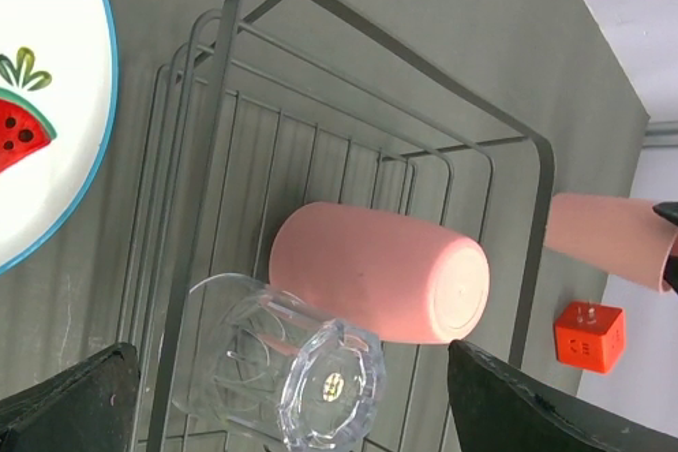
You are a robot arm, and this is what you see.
**Question:** Can you estimate how wide the small red cube actually is? A rough figure will do.
**Answer:** About 8 centimeters across.

**Question:** Need depth of the dish rack from the camera. A rough figure will do.
**Answer:** Close to 33 centimeters.

